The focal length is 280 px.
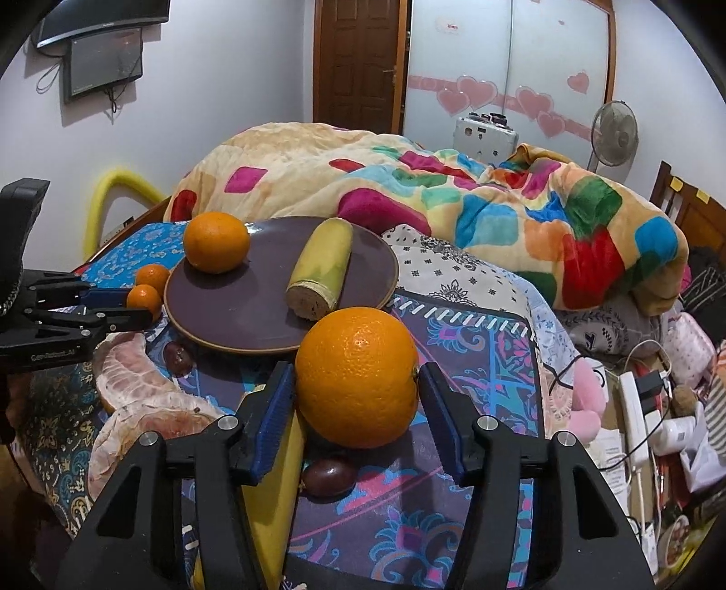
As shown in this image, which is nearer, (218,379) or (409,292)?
(218,379)

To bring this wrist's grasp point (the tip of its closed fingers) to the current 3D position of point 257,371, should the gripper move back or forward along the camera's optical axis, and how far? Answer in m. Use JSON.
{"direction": "forward", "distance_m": 0.033}

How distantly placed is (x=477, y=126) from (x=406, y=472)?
5.531 feet

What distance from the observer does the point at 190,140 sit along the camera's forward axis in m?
1.202

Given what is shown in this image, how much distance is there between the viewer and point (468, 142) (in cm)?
132.1

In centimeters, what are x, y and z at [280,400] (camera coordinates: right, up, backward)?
(-2.6, -3.5, -9.3)

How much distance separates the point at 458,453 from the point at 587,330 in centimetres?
52.5

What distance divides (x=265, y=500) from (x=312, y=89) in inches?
115.24

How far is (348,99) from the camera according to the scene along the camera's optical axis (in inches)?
82.82

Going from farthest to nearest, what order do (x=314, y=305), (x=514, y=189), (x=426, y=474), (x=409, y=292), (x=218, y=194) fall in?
(x=514, y=189)
(x=218, y=194)
(x=409, y=292)
(x=314, y=305)
(x=426, y=474)

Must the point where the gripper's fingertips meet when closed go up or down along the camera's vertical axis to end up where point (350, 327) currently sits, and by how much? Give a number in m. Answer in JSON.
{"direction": "up", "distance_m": 0.026}

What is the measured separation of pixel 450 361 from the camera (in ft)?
0.571

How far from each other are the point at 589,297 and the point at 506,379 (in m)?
0.367

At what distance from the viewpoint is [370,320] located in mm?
118

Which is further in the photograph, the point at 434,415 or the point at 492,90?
the point at 492,90

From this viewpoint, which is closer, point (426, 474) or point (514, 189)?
point (426, 474)

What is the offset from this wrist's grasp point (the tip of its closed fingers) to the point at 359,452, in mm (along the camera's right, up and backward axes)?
(1, -41, 0)

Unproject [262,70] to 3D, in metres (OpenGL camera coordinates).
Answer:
(-0.698, 1.745, -1.498)

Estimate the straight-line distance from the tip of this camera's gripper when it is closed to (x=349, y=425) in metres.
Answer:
0.030

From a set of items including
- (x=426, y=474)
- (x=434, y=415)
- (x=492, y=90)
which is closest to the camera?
(x=434, y=415)

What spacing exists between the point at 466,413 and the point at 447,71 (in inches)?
81.58

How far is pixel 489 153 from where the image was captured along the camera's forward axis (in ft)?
4.238

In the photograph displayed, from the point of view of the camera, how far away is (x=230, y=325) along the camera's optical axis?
18.1 centimetres

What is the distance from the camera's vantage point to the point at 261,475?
0.208 feet

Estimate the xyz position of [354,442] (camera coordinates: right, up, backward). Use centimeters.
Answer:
(0.0, -5.9, -10.7)

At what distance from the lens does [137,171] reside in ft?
3.078

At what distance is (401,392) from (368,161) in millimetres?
673
